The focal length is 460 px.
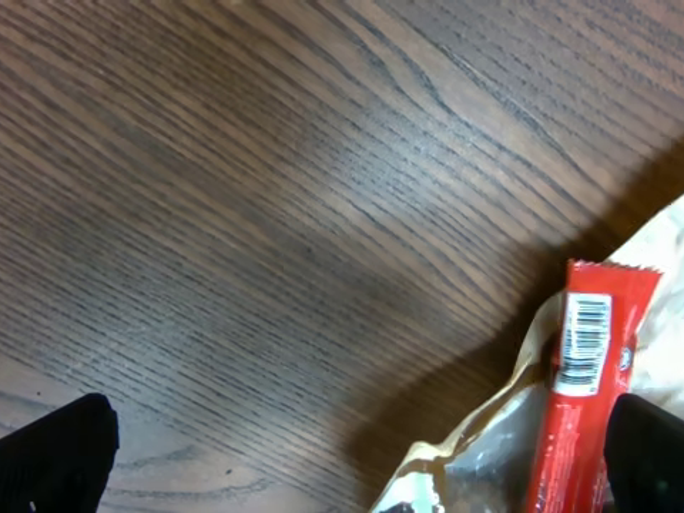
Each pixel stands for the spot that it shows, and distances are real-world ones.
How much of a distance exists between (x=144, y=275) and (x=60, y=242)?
2.7cm

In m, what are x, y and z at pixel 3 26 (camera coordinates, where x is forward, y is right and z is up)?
(0.133, -0.096, 0.065)

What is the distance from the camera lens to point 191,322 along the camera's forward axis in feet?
0.523

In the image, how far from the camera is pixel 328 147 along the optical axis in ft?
0.489

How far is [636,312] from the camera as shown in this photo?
0.474ft

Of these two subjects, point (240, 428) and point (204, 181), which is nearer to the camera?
point (204, 181)

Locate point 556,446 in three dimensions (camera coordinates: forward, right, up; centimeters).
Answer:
(14.7, 6.9, -6.1)

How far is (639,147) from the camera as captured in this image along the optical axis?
0.159 metres

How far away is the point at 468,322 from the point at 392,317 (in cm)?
2.9

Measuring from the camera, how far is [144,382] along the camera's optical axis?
0.537ft

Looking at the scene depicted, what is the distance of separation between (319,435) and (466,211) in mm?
99

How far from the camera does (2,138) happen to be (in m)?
0.140

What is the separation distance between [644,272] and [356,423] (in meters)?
0.112

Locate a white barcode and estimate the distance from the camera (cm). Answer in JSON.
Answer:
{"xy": [586, 342], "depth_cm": 14.2}

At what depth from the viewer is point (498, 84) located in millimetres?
149

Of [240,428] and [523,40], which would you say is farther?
[240,428]

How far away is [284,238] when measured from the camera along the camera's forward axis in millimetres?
155

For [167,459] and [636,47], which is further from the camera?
[167,459]
